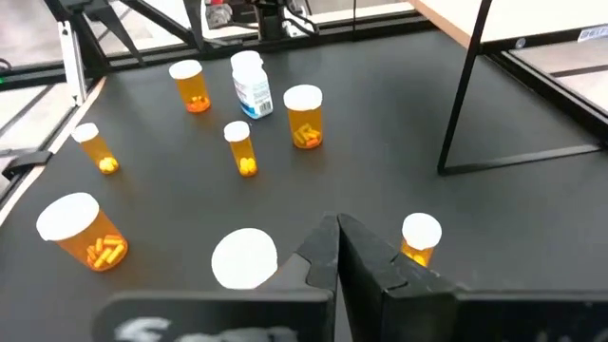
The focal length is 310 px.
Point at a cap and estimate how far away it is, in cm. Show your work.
Pixel: (421, 231)
Opposite edges: (402, 231), (441, 231)
Size in the image = 441 - 402 = 39 px
Real size ≈ 2.8 cm
Distance = focal length * real size / size in the image = 310 * 2.8 / 39 = 22.3 cm
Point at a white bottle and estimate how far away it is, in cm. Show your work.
Pixel: (250, 76)
Opposite edges: (243, 51), (260, 117)
Size in the image = sqrt((260 - 243)^2 + (117 - 51)^2) = 68 px
Real size ≈ 9.4 cm
Distance = focal length * real size / size in the image = 310 * 9.4 / 68 = 42.9 cm
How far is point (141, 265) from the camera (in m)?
0.295
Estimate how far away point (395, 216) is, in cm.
31.2
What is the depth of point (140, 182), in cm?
38.1
